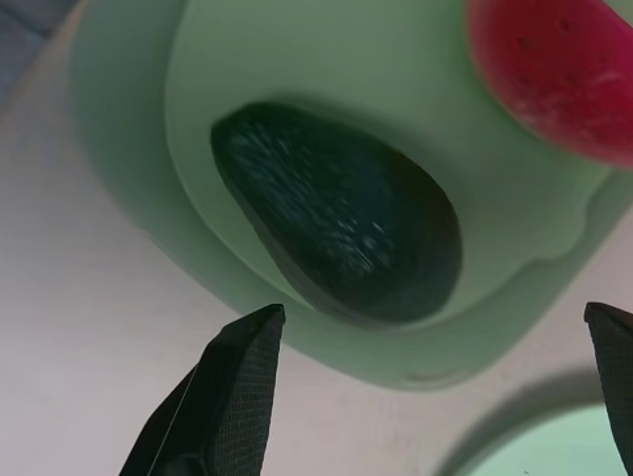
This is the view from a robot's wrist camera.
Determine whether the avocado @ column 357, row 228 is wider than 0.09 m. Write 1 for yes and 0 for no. 0
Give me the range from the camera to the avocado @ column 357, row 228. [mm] about 162 mm
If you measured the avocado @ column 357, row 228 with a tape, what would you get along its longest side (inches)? about 3.5 in
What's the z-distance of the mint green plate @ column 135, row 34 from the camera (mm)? about 173 mm
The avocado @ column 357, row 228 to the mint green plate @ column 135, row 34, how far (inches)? about 4.0 in
